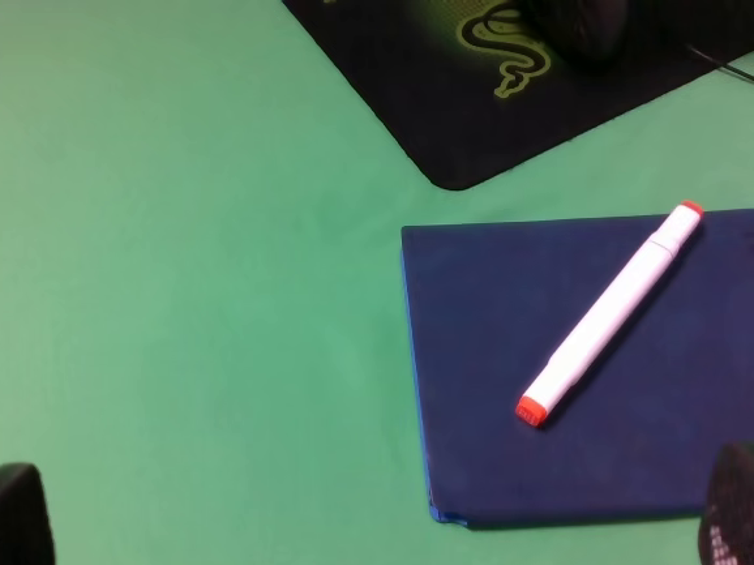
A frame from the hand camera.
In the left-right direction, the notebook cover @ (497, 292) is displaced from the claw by 77mm to the right.
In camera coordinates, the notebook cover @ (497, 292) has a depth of 405mm.
